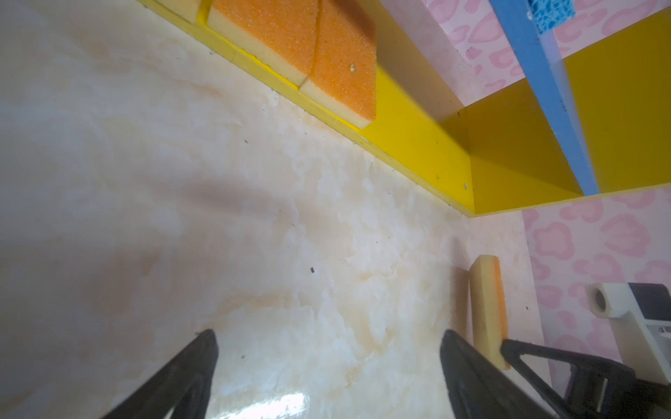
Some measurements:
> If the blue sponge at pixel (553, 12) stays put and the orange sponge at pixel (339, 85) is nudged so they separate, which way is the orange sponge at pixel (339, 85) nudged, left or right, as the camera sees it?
left
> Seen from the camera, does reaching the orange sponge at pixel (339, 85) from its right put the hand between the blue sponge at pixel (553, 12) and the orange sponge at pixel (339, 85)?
yes
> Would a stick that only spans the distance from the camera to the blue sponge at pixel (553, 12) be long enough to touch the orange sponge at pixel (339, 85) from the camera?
no
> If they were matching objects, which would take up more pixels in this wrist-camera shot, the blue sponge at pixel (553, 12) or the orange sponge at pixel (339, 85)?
the blue sponge
